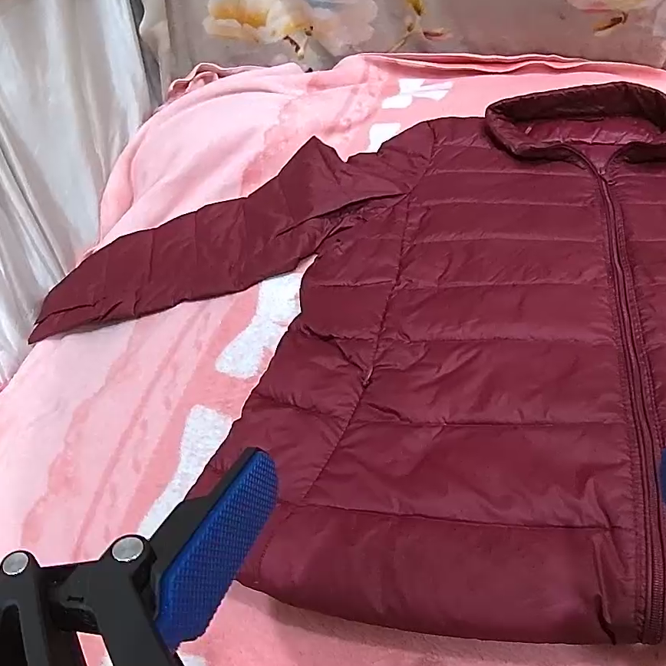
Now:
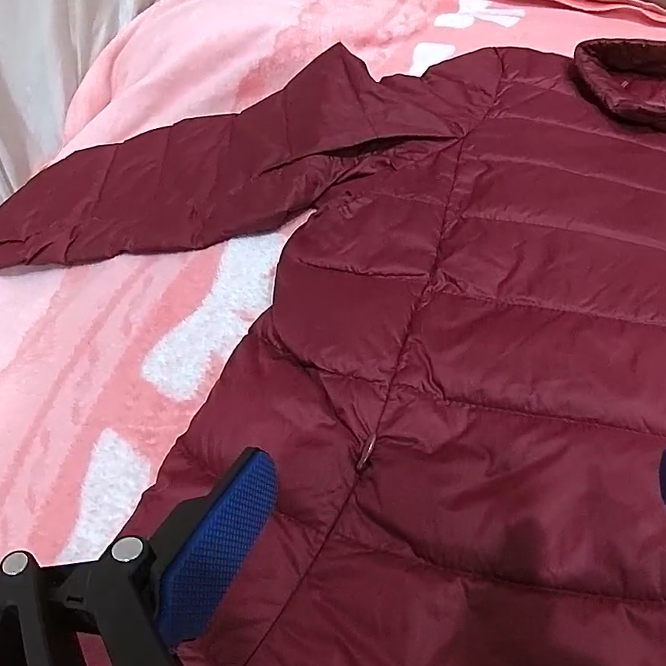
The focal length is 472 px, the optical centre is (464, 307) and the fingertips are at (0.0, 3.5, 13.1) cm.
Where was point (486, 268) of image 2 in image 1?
[429, 270]
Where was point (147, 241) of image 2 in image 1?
[200, 291]
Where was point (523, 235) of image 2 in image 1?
[451, 247]
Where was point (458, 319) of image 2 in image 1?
[414, 300]
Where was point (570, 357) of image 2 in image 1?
[481, 309]
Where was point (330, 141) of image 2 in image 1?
[319, 208]
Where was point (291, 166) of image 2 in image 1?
[296, 229]
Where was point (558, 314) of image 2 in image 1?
[473, 287]
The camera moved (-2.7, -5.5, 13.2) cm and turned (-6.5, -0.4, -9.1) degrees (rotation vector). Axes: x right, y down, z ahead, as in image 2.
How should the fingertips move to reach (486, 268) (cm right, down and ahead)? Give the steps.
Match in image 1: (429, 270)
Lens distortion: small
Corrected for the turn = (429, 270) rotated by (6.5, 0.4, 9.1) degrees = (442, 211)
Parallax in y = 211 - 268 = -57 px
Pixels from centre = 211 - 307 = -96 px
Depth = (focal length * move down - pixels from centre * move ahead) / parallax = (472 * (-5.5) - (-96) * 13.2) / (-57) = (-2596 - (-1267.2)) / (-57) = -1328.8 / (-57) = 23.3 cm
Right of the camera = (x - centre x) * depth / focal length = (486 - 464) * 23.3 / 472 = 1.1 cm
Down from the camera = (y - centre y) * depth / focal length = (268 - 307) * 23.3 / 472 = -1.9 cm
From the fingertips = (right, down, depth) - fingertips = (1.1, -1.9, 23.3) - (0.0, 3.5, 13.1) = (1.1, -5.4, 10.2) cm
Would closing now pinch that exact spot? no
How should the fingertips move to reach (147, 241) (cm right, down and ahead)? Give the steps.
Match in image 1: (200, 291)
Lens distortion: too large to triangulate
Estimated depth ≈ 25.8 cm
Right of the camera ≈ -20.9 cm
Down from the camera ≈ -4.4 cm
From the fingertips = (right, down, depth) - fingertips = (-20.9, -4.4, 25.8) - (0.0, 3.5, 13.1) = (-20.9, -7.9, 12.7) cm
Would closing now pinch that exact spot? no
